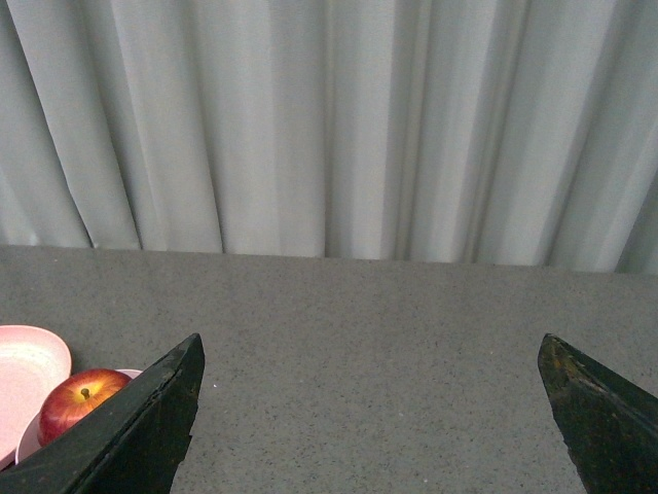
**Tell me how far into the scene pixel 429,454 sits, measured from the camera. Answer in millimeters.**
It's 383 mm away.

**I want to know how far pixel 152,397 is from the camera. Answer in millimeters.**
It's 76 mm away.

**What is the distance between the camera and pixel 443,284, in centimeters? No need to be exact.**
62 cm, roughly.

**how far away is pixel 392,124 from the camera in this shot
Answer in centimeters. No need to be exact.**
Looks like 58 cm.

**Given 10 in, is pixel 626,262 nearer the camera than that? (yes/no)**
no

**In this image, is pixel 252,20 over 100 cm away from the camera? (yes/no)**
no

